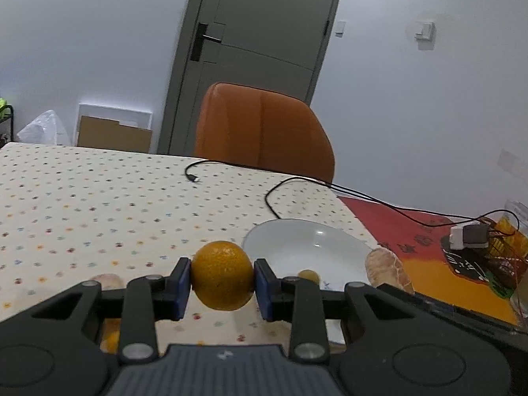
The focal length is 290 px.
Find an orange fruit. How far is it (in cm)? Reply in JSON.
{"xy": [221, 271], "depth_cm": 13.1}
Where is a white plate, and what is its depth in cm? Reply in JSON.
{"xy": [294, 246], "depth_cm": 36.1}
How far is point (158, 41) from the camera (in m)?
1.45
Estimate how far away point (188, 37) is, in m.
1.46
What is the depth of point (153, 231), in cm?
35.2
